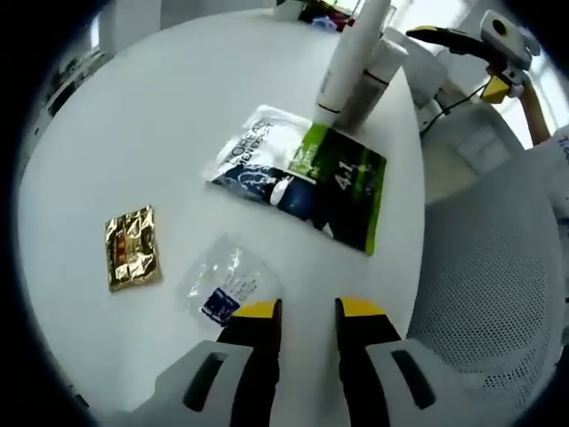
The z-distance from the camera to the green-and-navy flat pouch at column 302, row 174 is 16 cm.
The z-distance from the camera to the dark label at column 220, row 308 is 11 cm.
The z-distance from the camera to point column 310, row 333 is 12 cm.
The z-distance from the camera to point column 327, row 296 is 13 cm.
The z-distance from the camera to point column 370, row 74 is 13 cm.
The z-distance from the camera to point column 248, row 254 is 13 cm.
